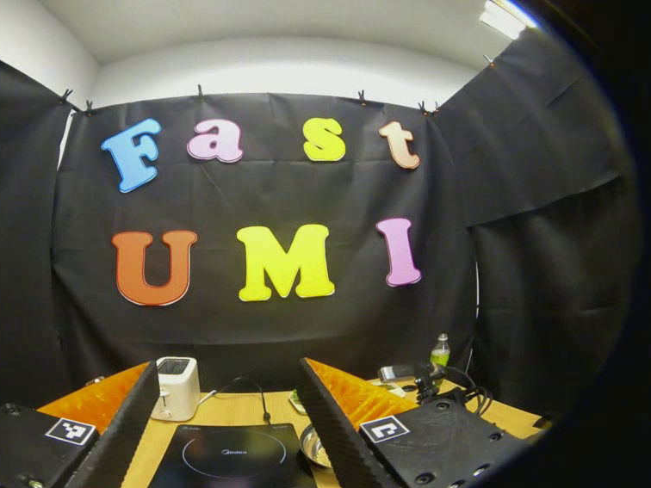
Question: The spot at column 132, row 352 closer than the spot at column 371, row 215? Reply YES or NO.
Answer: YES

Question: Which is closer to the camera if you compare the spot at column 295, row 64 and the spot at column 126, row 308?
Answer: the spot at column 126, row 308

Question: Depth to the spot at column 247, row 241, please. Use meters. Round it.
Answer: approximately 0.94 m

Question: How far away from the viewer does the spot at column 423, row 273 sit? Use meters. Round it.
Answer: approximately 1.09 m

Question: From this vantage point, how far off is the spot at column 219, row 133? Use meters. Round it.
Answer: approximately 0.99 m

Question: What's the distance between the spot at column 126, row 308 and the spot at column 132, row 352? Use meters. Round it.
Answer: approximately 0.18 m

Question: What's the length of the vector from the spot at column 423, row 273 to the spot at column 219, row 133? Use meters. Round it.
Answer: approximately 1.05 m

